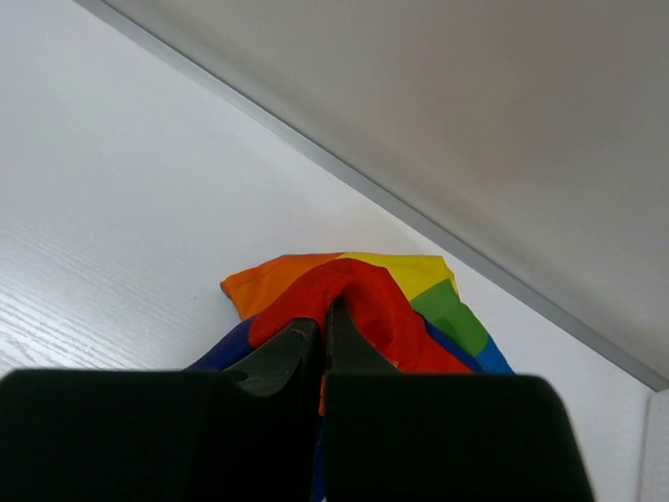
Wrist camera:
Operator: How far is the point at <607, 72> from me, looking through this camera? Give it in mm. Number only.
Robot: 284
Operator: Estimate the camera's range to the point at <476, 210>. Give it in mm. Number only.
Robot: 444
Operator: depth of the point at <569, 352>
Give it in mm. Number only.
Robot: 478
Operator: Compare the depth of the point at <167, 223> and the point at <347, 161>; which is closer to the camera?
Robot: point at <167, 223>
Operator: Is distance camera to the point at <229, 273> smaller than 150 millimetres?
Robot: Nope
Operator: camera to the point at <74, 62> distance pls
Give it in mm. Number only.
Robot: 367
